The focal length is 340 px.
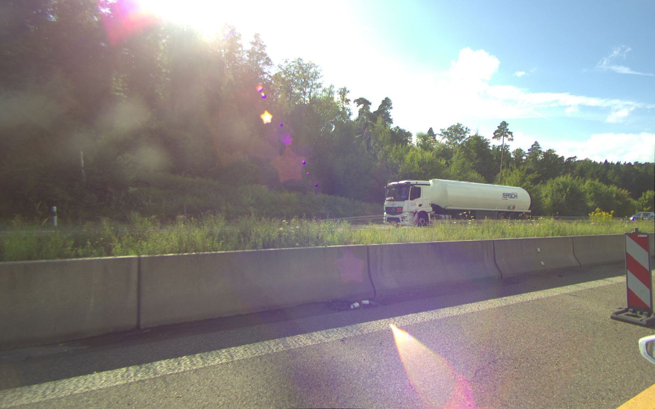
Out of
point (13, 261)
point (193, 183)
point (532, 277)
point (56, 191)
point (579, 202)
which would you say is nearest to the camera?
point (13, 261)

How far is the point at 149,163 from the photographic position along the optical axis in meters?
31.8

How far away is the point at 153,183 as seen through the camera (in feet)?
86.7

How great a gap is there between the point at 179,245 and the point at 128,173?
25.9m

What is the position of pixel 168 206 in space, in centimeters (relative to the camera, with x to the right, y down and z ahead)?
(-1150, -3, 2387)

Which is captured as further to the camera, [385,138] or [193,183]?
[385,138]

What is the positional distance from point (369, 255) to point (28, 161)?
2438cm

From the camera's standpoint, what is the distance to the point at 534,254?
8431 millimetres

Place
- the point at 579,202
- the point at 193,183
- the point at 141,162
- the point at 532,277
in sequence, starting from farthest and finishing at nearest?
the point at 579,202 → the point at 141,162 → the point at 193,183 → the point at 532,277

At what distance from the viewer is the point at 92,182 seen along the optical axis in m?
21.9

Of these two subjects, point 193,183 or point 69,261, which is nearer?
point 69,261

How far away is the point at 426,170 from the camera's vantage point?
33535 mm

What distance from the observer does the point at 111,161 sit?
2380cm

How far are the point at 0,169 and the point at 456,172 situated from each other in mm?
40322

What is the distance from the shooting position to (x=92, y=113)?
4321 cm

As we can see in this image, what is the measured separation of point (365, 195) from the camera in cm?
4486

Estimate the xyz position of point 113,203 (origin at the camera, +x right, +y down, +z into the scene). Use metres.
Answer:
(-14.73, -0.21, 22.82)

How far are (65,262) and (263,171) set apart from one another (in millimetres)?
37620

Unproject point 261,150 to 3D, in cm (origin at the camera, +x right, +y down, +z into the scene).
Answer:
(-851, -676, 4166)

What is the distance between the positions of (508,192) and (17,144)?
33.9m

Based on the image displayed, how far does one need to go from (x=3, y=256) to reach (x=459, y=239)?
7.24 metres

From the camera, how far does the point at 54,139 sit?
22.1m

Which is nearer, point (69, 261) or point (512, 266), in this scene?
point (69, 261)
